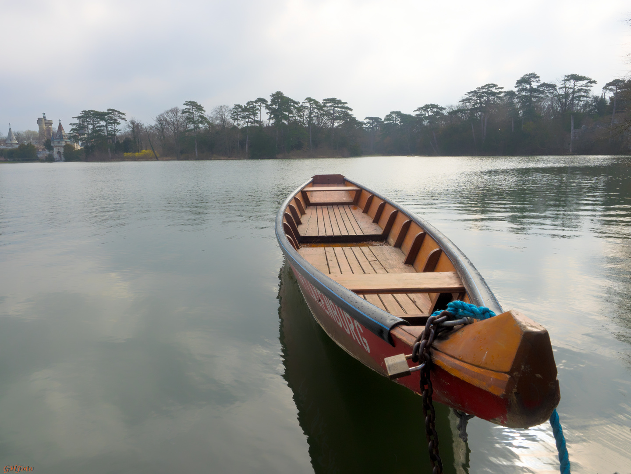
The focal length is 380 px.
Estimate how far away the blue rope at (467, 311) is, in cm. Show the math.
Opposite edges: (436, 311), (489, 317)
Actual span ~ 25.0 cm
Apparent span = sqrt((489 - 436)**2 + (317 - 311)**2) = 53 px
Distance from the camera = focal length * actual span / apparent span = 380 * 25.0 / 53 = 179.2 cm
